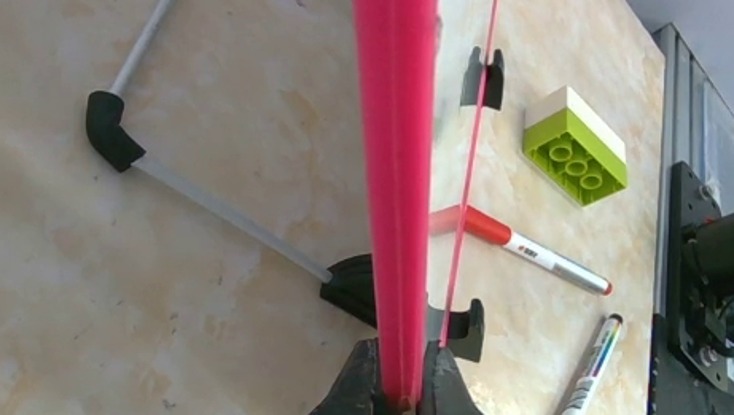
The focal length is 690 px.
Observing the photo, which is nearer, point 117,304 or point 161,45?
point 117,304

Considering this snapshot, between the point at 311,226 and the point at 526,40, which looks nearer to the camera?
the point at 311,226

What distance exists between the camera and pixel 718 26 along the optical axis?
0.710 metres

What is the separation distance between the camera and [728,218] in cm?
49.0

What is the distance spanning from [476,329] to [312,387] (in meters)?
0.081

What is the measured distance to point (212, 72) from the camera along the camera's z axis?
272 millimetres

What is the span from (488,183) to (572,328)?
0.095m

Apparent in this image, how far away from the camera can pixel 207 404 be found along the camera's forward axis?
0.216 meters

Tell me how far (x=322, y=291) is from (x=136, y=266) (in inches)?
2.84

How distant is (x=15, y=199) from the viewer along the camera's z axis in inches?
7.96

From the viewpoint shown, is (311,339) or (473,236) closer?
(311,339)

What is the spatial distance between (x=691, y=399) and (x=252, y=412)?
34.0 centimetres

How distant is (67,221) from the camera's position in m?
0.210

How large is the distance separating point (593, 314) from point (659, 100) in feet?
0.984

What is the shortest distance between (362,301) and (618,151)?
237 millimetres

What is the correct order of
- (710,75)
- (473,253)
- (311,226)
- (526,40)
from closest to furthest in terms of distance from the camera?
(311,226)
(473,253)
(526,40)
(710,75)

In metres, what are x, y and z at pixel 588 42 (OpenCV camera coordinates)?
(0.176, -0.130, 0.549)

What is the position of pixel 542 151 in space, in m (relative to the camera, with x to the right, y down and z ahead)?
(0.107, -0.033, 0.418)

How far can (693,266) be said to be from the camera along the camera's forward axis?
1.618 feet

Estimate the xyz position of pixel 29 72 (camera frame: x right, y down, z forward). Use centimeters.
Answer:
(-10.4, -4.1, 22.1)

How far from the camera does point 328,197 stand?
288 mm

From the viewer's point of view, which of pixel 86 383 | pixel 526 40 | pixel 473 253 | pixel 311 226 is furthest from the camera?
pixel 526 40

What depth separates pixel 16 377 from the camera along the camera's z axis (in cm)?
18.3
